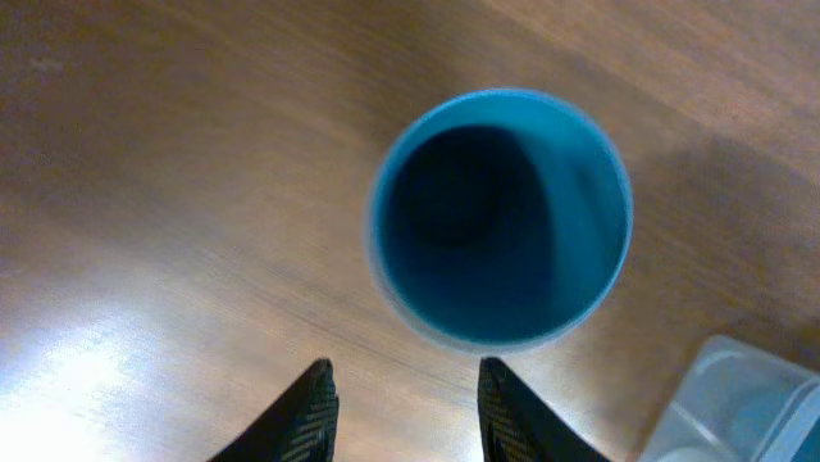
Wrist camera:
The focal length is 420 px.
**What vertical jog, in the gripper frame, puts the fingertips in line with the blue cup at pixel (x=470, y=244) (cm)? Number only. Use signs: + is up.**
-7

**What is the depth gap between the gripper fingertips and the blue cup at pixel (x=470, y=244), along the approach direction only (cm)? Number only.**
19

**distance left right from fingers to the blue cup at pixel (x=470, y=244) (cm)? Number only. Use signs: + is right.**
4

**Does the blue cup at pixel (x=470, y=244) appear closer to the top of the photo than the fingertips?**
yes

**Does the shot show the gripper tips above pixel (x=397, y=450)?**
yes

